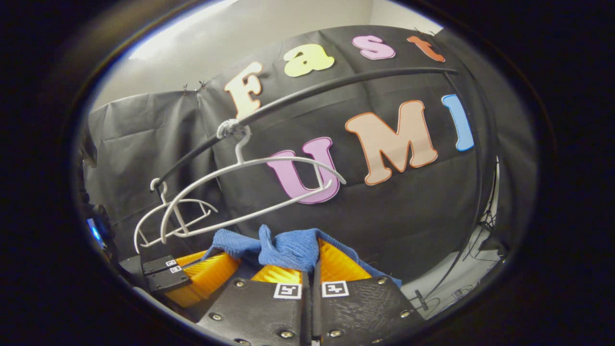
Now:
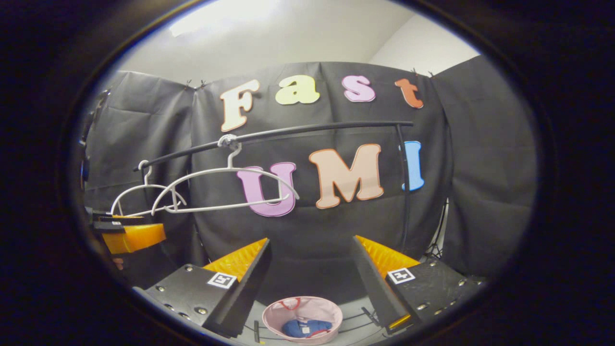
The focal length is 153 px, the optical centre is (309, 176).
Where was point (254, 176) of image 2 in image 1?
[286, 163]
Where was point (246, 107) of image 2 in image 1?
[255, 91]
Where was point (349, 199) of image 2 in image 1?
[401, 168]
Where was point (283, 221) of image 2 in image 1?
[330, 205]
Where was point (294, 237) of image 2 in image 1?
[347, 222]
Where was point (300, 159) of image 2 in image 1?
[334, 131]
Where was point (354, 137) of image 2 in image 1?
[390, 96]
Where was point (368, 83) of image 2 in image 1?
[381, 41]
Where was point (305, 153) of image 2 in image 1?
[340, 122]
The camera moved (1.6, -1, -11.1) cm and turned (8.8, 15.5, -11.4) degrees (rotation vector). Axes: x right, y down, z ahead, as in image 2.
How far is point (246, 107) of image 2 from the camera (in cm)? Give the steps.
Same point in image 1: (255, 91)
Lens distortion: too large to triangulate
Depth ≈ 68.0 cm
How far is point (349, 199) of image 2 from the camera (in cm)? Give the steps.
Same point in image 1: (401, 168)
Lens distortion: too large to triangulate
Depth ≈ 70.5 cm
